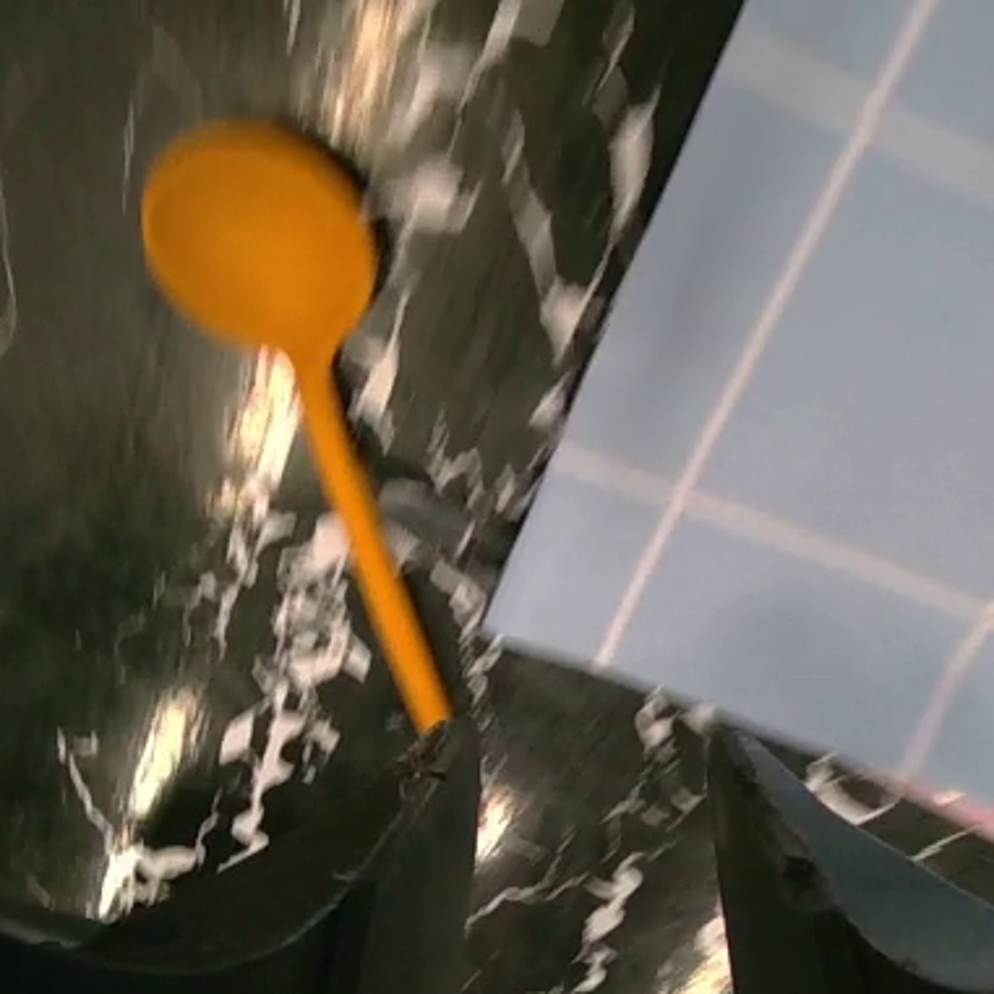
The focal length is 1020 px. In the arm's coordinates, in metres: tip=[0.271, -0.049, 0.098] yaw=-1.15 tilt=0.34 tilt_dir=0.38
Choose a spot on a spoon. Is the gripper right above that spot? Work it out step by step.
Spoon: pixel (256, 236)
Going straight down, the gripper lands at: (592, 515)
Error right in the image ≈ -0.063 m
Error up in the image ≈ 0.059 m
Image right, in the arm's axes = (cos(yaw), sin(yaw)) = (cos(-1.15), sin(-1.15)) = (0.408, -0.913)
Image up, in the arm's axes = (-sin(yaw), cos(yaw)) = (0.913, 0.408)
Move = error right × image right + error up × image up = -0.063 × (0.408, -0.913) + 0.059 × (0.913, 0.408) = (0.028, 0.082) m
New position = tip + move = (0.271, -0.049) + (0.028, 0.082) = (0.299, 0.033) m
Length of the move = √(0.028² + 0.082²) = 0.087 m
Lined up (within 0.02 m)? 0.087 ≥ 0.02, so no
